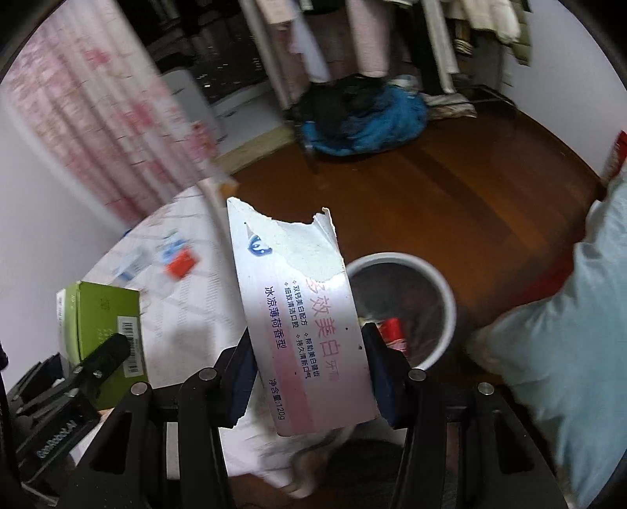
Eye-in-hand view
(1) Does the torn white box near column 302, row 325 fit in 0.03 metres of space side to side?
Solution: no
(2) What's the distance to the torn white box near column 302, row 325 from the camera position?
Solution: 10.0 centimetres
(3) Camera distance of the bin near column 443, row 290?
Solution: 39.2 centimetres
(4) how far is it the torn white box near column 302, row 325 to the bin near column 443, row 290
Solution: 38.0 centimetres
